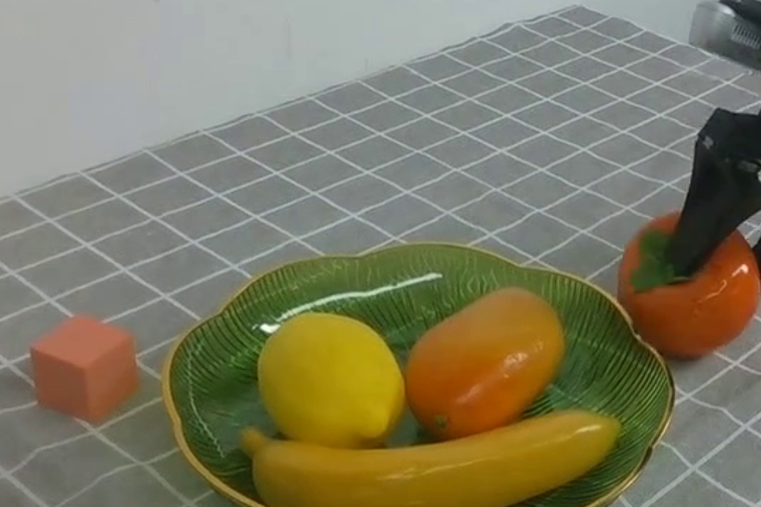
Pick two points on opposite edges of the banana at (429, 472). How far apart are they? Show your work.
Real size: about 16.3 cm
Edges: (255, 483), (598, 463)
Size in pixels = sqrt((598 - 255)^2 + (483 - 463)^2) = 344 px
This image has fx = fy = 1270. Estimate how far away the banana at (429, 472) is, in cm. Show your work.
Distance from the camera = focal length * real size / size in pixels = 1270 * 16.3 / 344 = 60.2 cm
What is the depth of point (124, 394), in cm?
66.6
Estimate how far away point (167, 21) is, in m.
0.883
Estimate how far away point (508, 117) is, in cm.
102.7
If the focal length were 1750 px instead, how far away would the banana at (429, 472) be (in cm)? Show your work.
Distance from the camera = focal length * real size / size in pixels = 1750 * 16.3 / 344 = 82.9 cm
